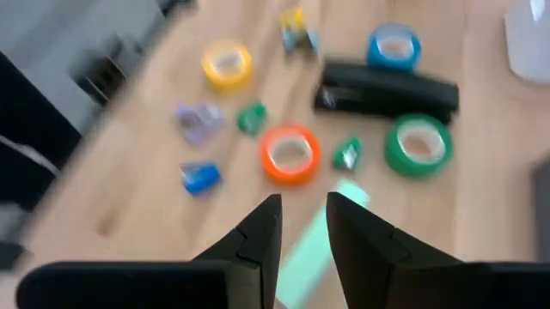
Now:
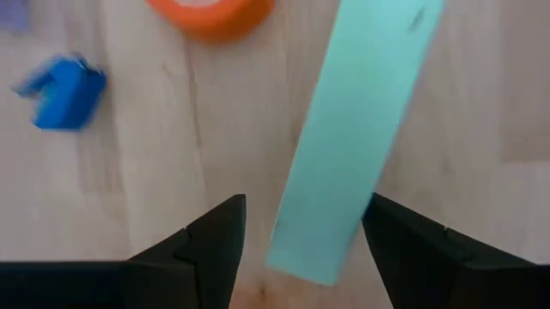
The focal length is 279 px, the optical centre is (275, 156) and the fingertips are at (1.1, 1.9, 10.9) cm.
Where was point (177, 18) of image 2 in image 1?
[268, 170]
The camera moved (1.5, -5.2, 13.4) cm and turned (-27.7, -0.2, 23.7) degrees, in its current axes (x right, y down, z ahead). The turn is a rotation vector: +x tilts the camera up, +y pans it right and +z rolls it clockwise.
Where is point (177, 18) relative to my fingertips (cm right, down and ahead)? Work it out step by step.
In image 1: (268, 170)
Lens distortion: small
Without the rotation = (268, 170) rotated by (27.7, 0.2, -23.7) degrees = (245, 33)
Parallax in x = 245 − 177 = 68 px
Pixels from centre = 245 − 275 = -30 px
Depth = (focal length × move right − pixels from centre × move ahead) / parallax = (279 × 1.5 − (-30) × 13.4) / 68 = (418.5 − (-402)) / 68 = 820.5 / 68 = 12.1 cm
Right of the camera = (x − centre x) × depth / focal length = (177 − 275) × 12.1 / 279 = -4.3 cm
Down from the camera = (y − centre y) × depth / focal length = (18 − 156) × 12.1 / 279 = -6.0 cm
Offset = (right, down, depth) − fingertips = (-4.3, -6.0, 12.1) − (1.1, 1.9, 10.9) = (-5.4, -7.9, 1.2) cm
Between the fingers? no
